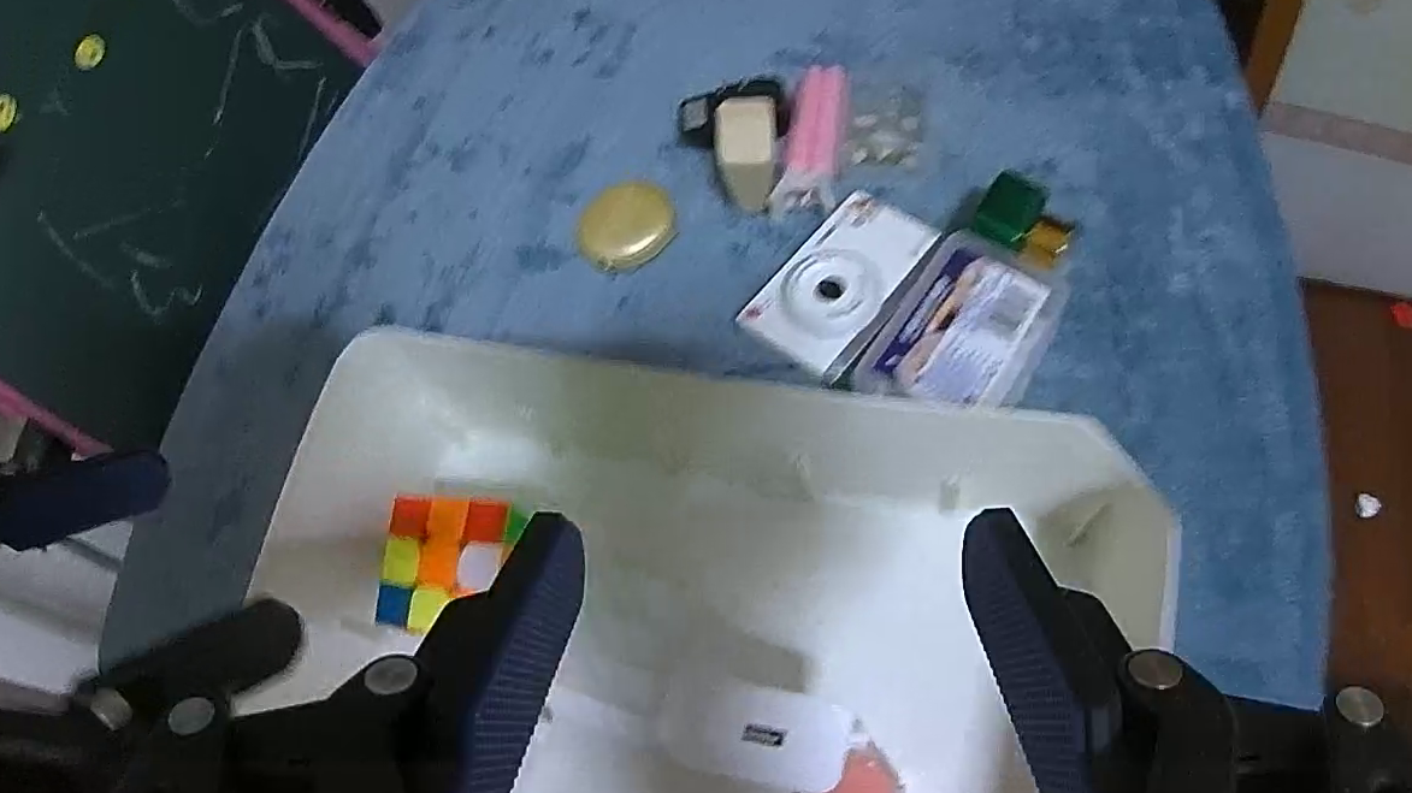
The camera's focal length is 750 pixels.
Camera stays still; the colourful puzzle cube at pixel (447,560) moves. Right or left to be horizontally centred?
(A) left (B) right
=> (B)
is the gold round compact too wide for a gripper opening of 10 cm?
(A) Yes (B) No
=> (B)
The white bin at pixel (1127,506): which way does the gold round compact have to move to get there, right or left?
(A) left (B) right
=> (B)
